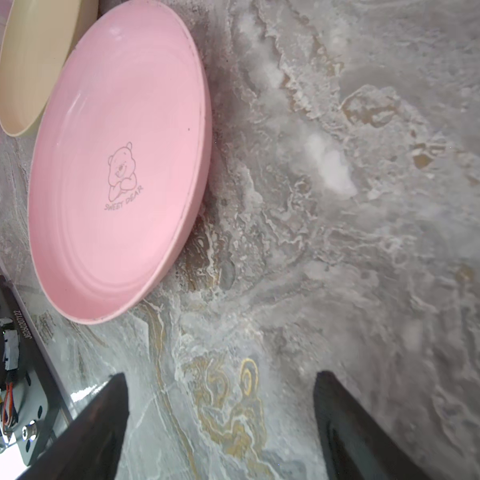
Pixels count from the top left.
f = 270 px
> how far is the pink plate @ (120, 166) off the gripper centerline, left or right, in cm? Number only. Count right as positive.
-7.6
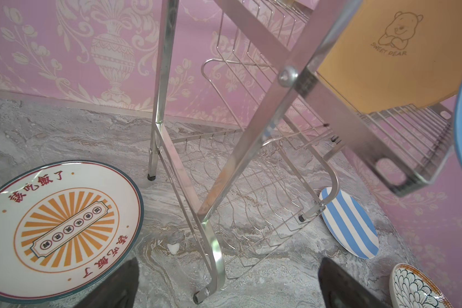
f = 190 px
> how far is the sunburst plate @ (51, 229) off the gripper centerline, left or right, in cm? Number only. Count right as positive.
-26.3
